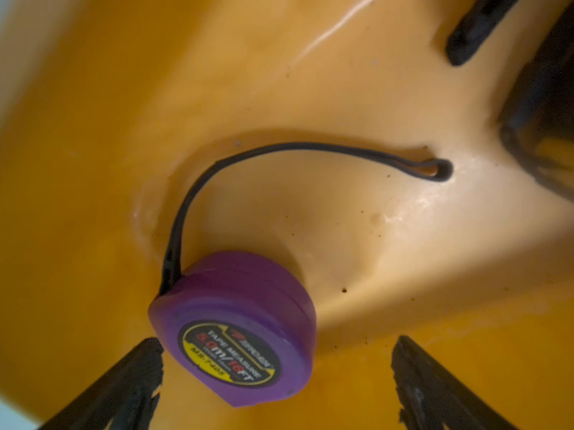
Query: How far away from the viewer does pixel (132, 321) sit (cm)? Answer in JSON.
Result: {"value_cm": 11.3}
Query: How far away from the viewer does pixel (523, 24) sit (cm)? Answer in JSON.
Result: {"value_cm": 7.0}
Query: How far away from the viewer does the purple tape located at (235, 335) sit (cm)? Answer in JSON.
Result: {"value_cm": 9.3}
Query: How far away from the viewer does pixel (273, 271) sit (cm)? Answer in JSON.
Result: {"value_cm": 10.4}
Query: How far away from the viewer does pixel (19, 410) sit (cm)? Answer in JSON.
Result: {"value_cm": 7.7}
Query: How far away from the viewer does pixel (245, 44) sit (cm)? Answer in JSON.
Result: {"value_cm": 7.7}
